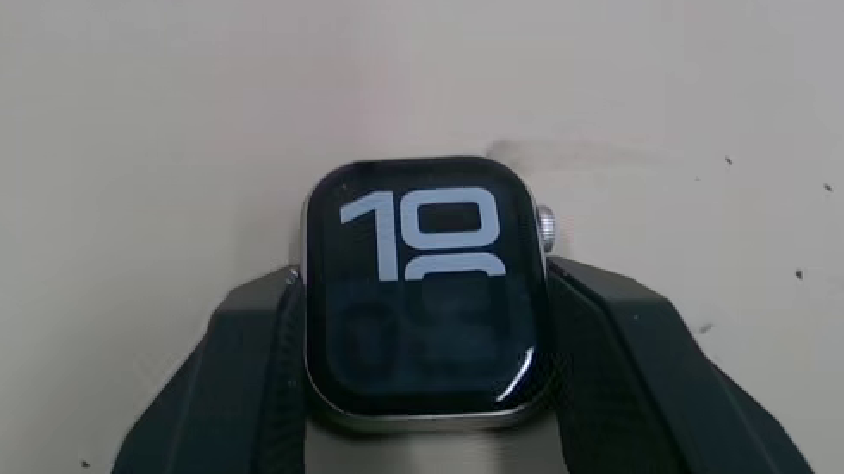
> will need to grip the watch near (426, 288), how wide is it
That'd be about 3.3cm.
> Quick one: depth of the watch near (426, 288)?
About 9.4cm from the camera.
